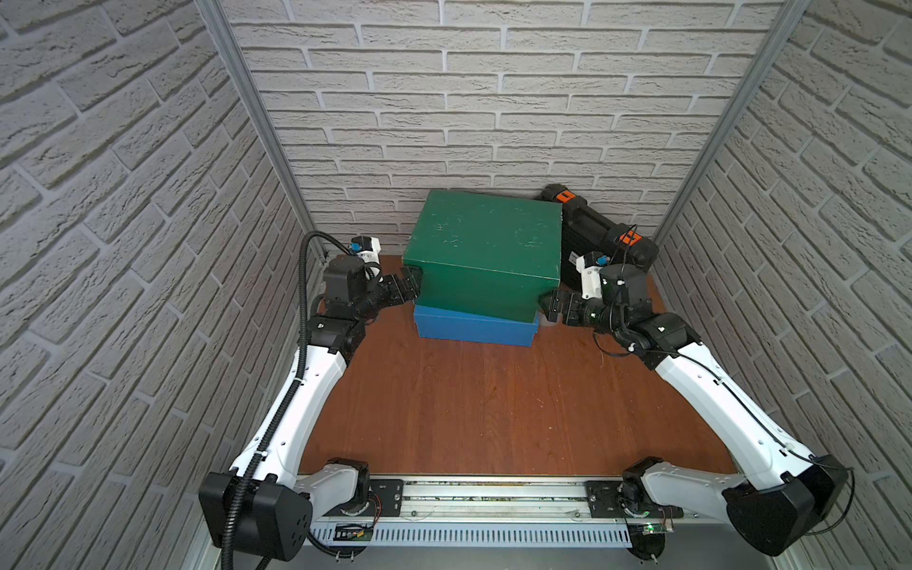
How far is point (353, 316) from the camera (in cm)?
56.3
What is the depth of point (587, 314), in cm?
63.9
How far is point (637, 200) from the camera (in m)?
1.108
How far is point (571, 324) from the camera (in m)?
0.662
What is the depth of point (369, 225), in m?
1.176
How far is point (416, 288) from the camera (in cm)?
67.6
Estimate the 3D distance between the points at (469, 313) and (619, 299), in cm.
44.9
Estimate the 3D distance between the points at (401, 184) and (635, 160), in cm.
69.7
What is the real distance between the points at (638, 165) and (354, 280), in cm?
89.3
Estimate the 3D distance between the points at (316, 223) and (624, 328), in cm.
103.3
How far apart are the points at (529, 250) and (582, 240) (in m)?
0.297
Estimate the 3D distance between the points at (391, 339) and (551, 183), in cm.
68.1
